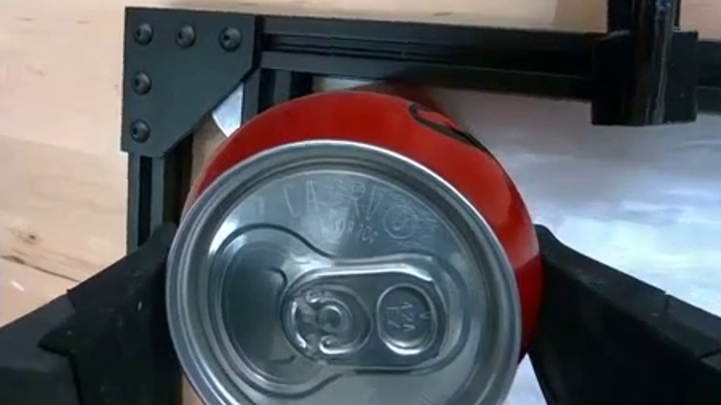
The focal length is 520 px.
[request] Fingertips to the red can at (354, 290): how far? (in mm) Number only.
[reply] 27
